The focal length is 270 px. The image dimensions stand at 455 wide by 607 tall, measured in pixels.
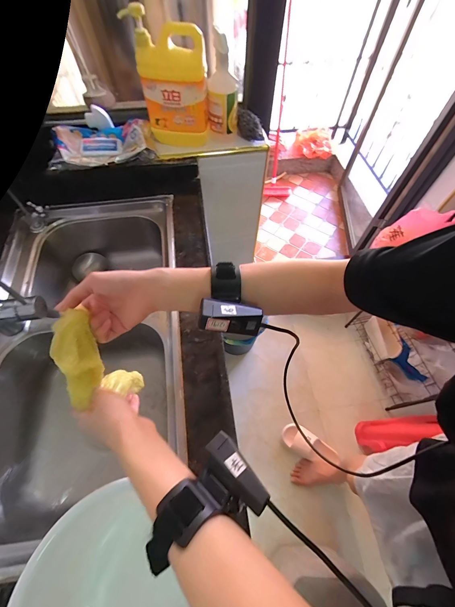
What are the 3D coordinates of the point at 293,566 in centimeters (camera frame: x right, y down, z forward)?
(19.7, 78.7, 79.6)

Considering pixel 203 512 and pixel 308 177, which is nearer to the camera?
pixel 203 512

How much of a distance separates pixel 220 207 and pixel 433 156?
38.50 inches

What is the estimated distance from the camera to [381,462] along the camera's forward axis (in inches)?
23.52

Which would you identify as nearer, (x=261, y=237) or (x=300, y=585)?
(x=300, y=585)

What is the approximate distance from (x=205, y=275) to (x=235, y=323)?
7.3cm

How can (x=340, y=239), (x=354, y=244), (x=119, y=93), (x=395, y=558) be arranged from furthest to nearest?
(x=340, y=239) > (x=354, y=244) > (x=119, y=93) > (x=395, y=558)

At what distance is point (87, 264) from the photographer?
30.35 inches

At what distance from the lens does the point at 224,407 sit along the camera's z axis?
45.6 centimetres

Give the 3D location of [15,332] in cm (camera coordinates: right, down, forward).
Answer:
(-43.0, 5.8, 53.8)

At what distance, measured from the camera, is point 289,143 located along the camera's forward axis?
2.024m

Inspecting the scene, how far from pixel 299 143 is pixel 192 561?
2.396 meters

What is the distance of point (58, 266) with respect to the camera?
0.729 meters

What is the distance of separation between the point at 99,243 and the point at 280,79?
199.6cm

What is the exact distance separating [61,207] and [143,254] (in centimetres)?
23.3

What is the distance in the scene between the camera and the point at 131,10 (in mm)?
523

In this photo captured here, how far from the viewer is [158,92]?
608 mm

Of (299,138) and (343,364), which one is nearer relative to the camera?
(343,364)

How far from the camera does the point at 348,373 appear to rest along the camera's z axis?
49.67 inches

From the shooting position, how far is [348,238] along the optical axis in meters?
1.757

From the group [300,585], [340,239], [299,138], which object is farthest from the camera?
[299,138]

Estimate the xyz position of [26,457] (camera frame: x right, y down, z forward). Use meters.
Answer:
(-0.393, 0.301, 0.519)

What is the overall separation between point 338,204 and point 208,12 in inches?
59.26
